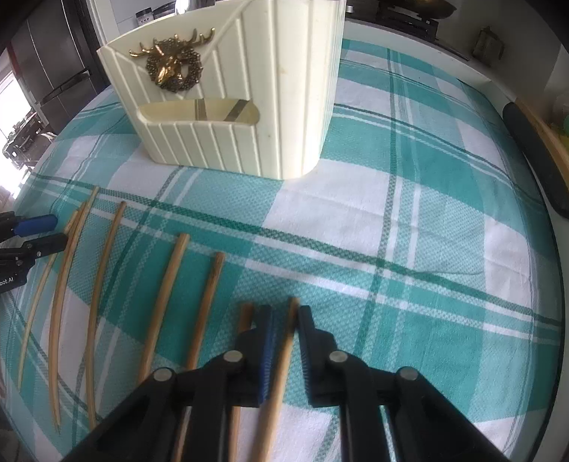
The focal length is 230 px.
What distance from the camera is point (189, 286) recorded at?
13.0 centimetres

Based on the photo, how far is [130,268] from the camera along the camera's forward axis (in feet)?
0.445

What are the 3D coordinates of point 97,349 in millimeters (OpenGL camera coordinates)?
(-134, -80, -106)

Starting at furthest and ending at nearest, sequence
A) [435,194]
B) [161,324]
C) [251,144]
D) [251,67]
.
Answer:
[435,194] > [251,144] > [161,324] > [251,67]

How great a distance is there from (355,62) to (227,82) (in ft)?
1.044

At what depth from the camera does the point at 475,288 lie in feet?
0.400

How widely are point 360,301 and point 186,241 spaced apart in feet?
0.381

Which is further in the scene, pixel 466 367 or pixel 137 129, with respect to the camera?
pixel 137 129

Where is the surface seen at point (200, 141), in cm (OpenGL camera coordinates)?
(-5.9, 6.4, -14.7)

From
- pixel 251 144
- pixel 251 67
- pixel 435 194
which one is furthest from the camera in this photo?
pixel 435 194

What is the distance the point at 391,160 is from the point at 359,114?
7.1 centimetres

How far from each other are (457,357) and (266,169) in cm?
18.5

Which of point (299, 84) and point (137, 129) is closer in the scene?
point (299, 84)

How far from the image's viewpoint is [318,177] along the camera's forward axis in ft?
0.549

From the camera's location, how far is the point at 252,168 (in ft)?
0.526

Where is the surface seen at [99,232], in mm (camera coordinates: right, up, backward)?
(-158, 3, -151)

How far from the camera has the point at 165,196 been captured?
0.537 feet

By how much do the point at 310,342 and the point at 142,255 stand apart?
0.419 ft

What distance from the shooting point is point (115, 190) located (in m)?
0.172

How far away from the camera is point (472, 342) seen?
4.10 inches

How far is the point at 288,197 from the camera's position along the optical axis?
15.9 centimetres

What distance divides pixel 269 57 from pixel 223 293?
0.128m

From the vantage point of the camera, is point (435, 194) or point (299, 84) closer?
point (299, 84)
